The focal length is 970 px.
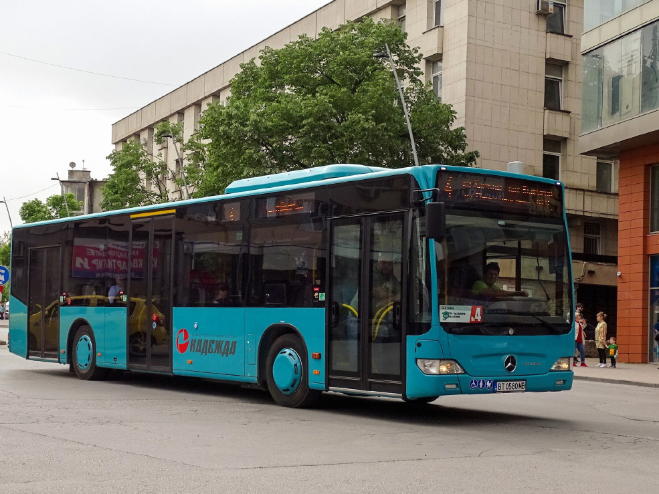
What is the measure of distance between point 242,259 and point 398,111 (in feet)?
69.1

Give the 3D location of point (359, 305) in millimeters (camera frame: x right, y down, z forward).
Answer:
(371, 725, 11974)

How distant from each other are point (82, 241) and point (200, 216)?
392cm

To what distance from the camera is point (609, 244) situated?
44.4 metres

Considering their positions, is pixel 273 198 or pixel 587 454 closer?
pixel 587 454

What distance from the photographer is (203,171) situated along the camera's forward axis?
4505 centimetres

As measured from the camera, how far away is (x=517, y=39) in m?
41.8

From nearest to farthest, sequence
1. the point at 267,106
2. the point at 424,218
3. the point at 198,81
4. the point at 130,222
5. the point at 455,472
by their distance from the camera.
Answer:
the point at 455,472 → the point at 424,218 → the point at 130,222 → the point at 267,106 → the point at 198,81

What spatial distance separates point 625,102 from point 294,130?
1089 cm

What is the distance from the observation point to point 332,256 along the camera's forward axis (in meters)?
12.4

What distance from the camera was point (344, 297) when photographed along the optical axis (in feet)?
40.0

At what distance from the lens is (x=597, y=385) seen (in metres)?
21.4

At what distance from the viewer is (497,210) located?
11.8 metres

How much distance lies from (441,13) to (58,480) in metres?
37.7

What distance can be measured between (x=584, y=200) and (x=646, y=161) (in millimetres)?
12164

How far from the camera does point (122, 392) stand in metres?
15.1

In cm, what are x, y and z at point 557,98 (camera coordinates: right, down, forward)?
(1023, -666, 4358)

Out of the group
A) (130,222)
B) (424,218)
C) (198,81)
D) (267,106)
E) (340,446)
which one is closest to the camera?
(340,446)

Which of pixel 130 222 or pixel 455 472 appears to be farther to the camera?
pixel 130 222

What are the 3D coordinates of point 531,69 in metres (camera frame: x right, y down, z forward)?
(8.80, -7.75, 42.32)

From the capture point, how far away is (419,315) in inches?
441

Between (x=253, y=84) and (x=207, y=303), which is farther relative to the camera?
(x=253, y=84)

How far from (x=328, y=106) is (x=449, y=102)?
31.9ft
